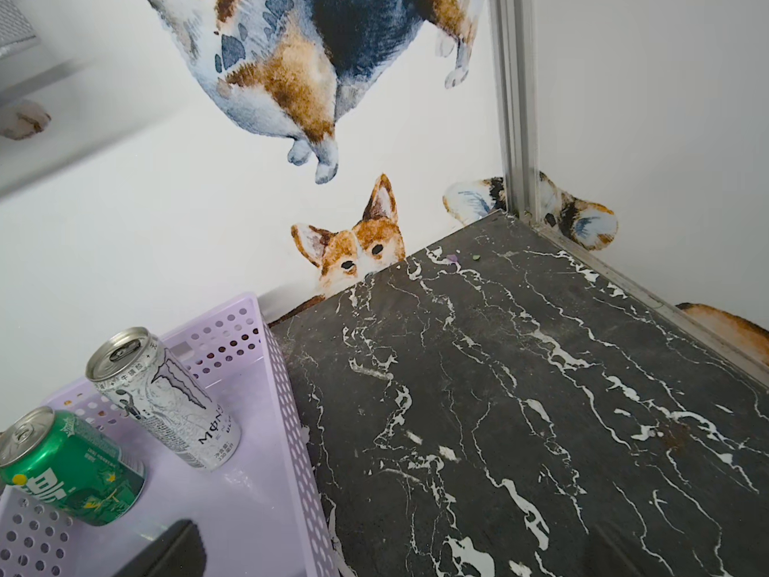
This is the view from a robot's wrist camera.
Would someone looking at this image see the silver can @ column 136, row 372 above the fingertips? Yes.
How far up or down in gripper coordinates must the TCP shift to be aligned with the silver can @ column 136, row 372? Move the gripper 0.084 m down.
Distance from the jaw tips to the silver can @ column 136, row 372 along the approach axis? About 0.192 m, forward only.
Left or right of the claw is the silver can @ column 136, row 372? Hmm, left.
